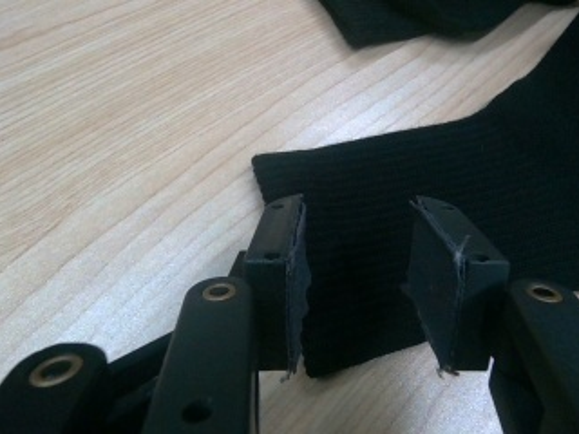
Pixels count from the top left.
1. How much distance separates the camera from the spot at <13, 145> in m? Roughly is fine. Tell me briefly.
Around 0.15 meters.
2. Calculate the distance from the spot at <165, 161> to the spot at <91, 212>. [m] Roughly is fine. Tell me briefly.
0.03 meters or so.
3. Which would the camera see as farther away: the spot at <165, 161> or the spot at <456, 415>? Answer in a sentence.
The spot at <165, 161> is farther.
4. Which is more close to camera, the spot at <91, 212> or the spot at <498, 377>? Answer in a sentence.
The spot at <498, 377> sits closer.
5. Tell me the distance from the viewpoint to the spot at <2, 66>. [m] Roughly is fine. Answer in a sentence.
I'd say 0.17 meters.
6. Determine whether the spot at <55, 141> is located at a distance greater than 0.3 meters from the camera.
no
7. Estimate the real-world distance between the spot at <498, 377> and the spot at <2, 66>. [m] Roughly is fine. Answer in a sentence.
That's roughly 0.21 meters.
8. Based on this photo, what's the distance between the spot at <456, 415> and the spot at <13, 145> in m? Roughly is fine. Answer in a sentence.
It comes to 0.18 meters.
